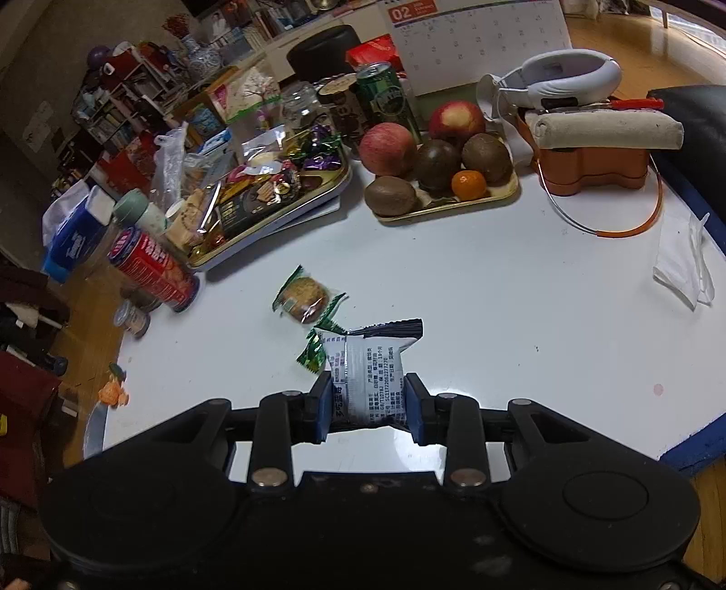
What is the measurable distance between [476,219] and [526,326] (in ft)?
0.473

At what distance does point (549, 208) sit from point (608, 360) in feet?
0.607

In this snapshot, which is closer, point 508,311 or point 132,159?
point 508,311

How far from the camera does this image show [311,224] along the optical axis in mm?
479

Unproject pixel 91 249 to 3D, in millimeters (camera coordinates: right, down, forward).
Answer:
(-478, -83, 429)

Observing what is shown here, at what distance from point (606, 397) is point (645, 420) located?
0.044m

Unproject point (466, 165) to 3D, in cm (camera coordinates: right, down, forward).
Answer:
(11.4, -15.8, 37.3)

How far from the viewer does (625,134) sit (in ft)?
0.785

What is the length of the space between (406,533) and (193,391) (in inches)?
17.57

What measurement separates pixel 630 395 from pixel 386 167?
1.245 feet

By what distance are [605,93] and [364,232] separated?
35.0cm

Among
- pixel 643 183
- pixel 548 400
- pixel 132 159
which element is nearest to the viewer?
pixel 548 400

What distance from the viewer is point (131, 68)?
1.693 m

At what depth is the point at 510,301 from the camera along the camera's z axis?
0.994 feet

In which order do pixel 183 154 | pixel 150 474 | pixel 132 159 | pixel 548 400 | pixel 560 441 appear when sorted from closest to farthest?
pixel 150 474 < pixel 560 441 < pixel 548 400 < pixel 183 154 < pixel 132 159

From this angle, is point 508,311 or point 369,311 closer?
point 508,311

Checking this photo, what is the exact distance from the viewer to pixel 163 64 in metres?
1.810

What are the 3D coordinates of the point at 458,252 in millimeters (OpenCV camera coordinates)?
(94, -49, 355)

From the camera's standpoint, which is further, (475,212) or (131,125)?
(131,125)

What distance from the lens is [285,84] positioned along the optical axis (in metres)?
1.923

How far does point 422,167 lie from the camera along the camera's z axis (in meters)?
0.382

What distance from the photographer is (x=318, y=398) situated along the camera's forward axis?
10.2cm

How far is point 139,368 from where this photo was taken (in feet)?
1.598
